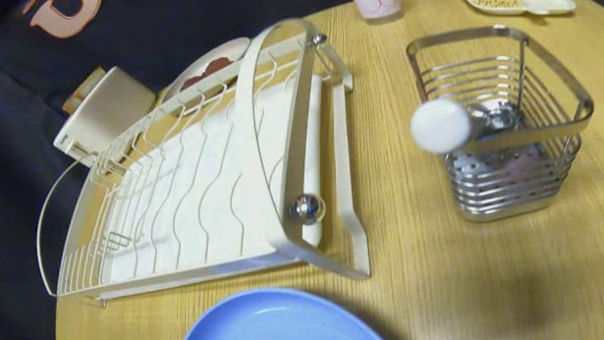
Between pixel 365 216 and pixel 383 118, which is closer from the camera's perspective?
pixel 365 216

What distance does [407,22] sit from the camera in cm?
38.8

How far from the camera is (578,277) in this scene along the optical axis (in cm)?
12.6

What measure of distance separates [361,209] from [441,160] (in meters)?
0.07

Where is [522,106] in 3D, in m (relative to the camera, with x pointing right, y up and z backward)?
(0.151, 0.064, -0.191)

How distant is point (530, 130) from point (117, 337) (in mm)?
465

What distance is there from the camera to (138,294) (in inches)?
12.48

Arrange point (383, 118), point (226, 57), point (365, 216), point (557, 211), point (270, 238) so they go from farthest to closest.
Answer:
point (226, 57) → point (383, 118) → point (365, 216) → point (557, 211) → point (270, 238)

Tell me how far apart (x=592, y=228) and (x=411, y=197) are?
0.425 feet

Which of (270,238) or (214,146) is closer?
(270,238)

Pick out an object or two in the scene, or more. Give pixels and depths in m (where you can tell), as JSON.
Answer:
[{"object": "wire basket", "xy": [510, 128]}, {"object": "spoon", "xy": [443, 125]}, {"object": "dish rack", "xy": [205, 177], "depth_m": 0.343}]

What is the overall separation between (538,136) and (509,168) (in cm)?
3.4

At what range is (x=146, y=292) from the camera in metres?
0.31

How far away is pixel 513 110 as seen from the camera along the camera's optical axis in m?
0.19

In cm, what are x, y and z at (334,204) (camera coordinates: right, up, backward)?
(2.5, -3.0, -24.5)

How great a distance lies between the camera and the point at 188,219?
0.32 metres

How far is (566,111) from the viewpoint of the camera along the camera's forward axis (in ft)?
0.65

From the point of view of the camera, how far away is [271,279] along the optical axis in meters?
0.24
